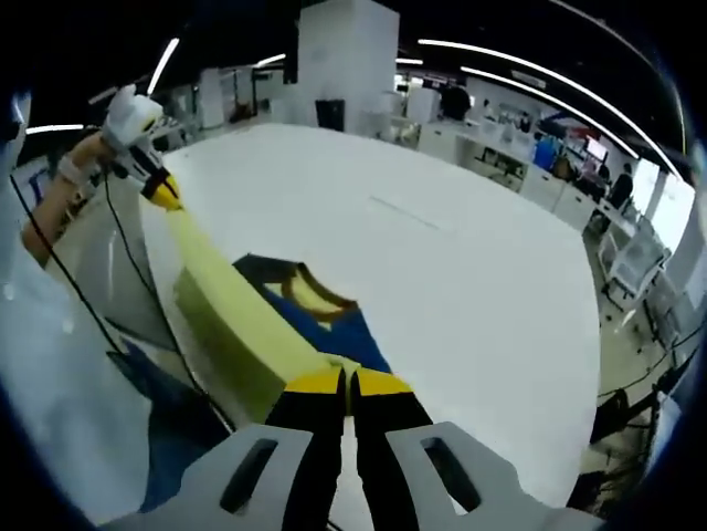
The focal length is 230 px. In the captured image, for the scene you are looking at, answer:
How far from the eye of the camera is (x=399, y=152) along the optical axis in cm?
101.8

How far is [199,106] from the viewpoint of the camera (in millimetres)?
3849

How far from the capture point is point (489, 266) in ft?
1.456

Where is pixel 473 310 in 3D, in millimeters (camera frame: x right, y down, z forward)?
(213, 74, 357)

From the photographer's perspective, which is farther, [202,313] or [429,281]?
[429,281]

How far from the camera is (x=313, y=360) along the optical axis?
0.427 ft

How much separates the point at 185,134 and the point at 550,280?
261.21 inches

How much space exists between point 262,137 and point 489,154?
3971 millimetres

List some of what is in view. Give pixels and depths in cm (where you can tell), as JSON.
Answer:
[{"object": "hem", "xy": [238, 321], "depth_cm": 16.1}, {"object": "forearm", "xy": [55, 210]}]

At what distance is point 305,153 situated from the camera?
3.100 ft

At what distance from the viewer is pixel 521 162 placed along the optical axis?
1.595 metres

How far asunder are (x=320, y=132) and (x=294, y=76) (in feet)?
7.944

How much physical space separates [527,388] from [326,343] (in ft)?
1.046

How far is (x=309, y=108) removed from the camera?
2766 millimetres

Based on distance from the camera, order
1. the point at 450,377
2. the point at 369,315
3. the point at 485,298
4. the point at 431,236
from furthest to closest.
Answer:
the point at 431,236 → the point at 485,298 → the point at 369,315 → the point at 450,377

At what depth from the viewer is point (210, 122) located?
14.159ft

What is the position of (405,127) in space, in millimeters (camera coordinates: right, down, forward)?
(747, -1819, 2618)
